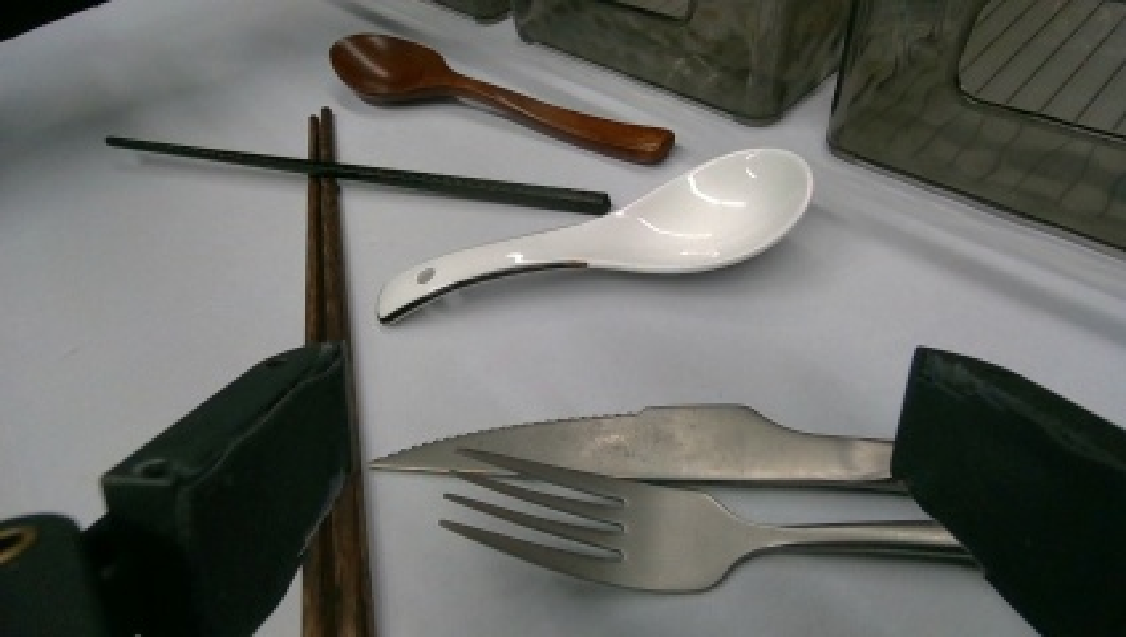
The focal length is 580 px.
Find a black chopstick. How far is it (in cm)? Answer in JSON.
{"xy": [588, 203], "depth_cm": 19.6}
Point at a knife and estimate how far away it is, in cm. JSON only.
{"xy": [689, 444], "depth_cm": 13.7}
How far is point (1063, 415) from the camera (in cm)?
6.7
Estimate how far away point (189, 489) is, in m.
0.051
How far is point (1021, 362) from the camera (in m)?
0.139
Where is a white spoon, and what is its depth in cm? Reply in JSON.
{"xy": [721, 213], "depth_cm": 17.2}
